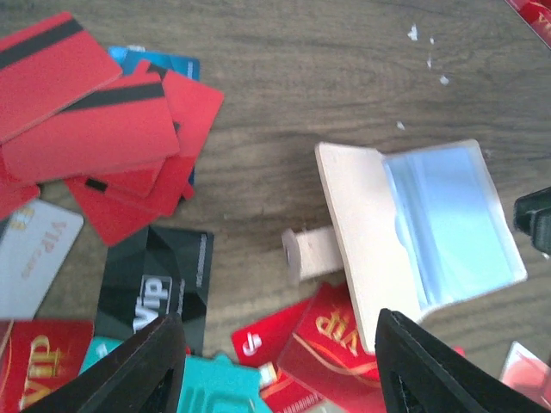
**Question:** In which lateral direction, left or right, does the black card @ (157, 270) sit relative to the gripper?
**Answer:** Left.

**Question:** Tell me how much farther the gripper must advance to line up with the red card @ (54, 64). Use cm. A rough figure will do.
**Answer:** 13 centimetres.

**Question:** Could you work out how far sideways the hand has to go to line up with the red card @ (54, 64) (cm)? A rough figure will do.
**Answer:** Left by 13 centimetres.

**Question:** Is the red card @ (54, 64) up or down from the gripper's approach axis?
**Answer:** Up.

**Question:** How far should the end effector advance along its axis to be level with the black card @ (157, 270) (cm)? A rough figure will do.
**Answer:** 8 centimetres.

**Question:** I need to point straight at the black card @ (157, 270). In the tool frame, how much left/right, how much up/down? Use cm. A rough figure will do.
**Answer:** Left by 6 centimetres and down by 3 centimetres.

